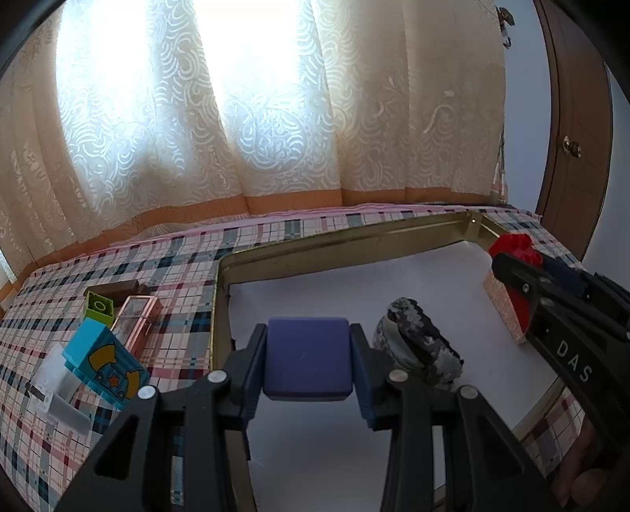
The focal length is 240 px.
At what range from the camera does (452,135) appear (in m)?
0.303

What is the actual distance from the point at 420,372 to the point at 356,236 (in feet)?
0.436

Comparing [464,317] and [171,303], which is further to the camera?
[171,303]

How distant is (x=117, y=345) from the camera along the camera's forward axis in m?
0.115

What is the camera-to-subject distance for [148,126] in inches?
10.10

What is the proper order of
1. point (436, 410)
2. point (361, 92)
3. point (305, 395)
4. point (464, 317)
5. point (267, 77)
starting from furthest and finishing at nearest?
point (361, 92)
point (267, 77)
point (464, 317)
point (305, 395)
point (436, 410)

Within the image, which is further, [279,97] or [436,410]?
[279,97]

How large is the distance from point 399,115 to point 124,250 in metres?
0.469

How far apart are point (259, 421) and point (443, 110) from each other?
0.421 metres

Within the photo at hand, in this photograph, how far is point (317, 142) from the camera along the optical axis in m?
0.298

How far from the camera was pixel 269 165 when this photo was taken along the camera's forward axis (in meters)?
0.312

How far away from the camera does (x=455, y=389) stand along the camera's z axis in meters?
0.124

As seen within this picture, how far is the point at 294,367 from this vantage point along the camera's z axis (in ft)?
0.314

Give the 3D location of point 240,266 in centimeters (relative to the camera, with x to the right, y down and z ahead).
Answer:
(-6.1, 0.8, 19.3)

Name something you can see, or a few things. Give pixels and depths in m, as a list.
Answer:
- sequinned pouch (420, 343): 0.121 m
- purple block (308, 355): 0.100 m

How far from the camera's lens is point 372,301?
7.77 inches

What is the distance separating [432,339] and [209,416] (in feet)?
0.417

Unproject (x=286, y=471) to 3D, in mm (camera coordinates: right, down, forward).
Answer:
(-15, 117, 92)
